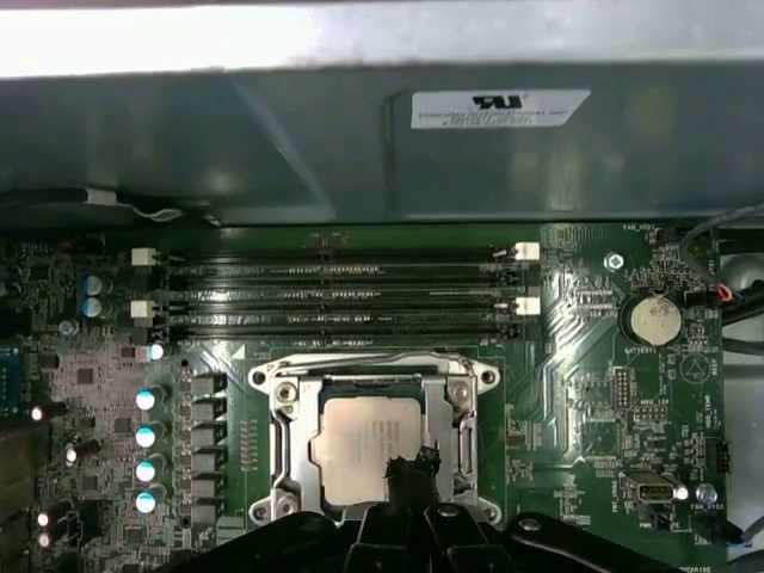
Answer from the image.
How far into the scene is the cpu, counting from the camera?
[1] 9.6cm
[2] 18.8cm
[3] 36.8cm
2
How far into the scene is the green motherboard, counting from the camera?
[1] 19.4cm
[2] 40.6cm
1
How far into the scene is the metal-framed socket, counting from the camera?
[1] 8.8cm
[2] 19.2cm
2
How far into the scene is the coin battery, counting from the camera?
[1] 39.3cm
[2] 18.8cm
2
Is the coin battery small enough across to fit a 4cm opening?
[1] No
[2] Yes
2
